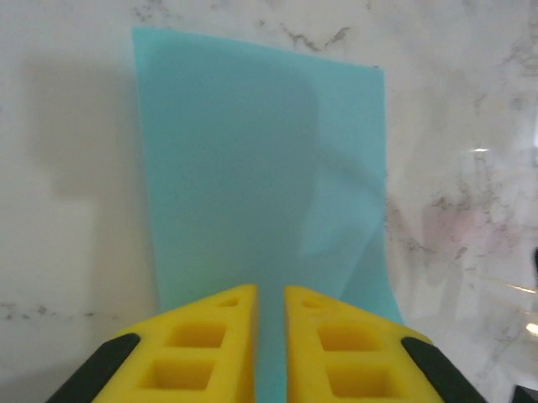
<question>Say how the jaws should travel, in their own frame, to arrive at the blue paper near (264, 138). In cm, please. Roughly is fine.</question>
<answer>0 cm left / 4 cm up / 3 cm forward</answer>
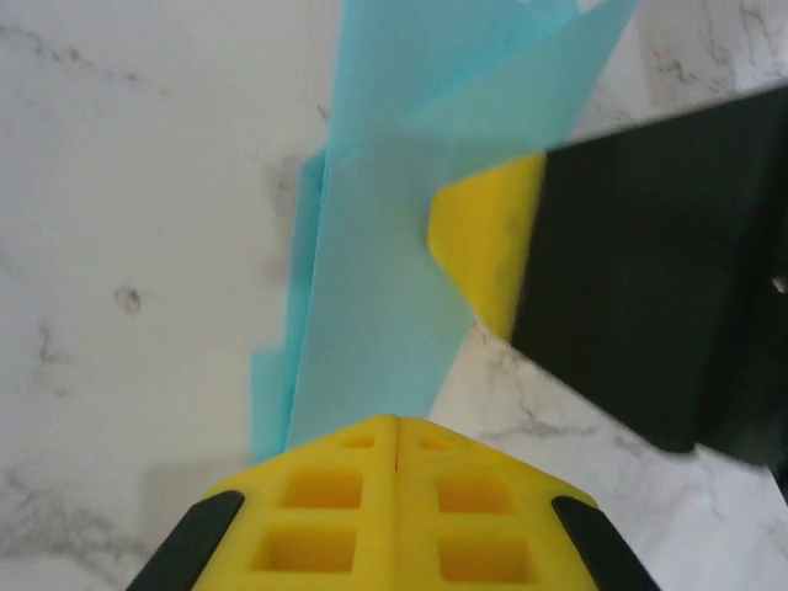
<question>Say how the jaws should travel, in their own frame, to arrive at the teal-blue paper near (456, 86). In cm, please. Roughly is fine.</question>
<answer>1 cm right / 6 cm up / 6 cm forward</answer>
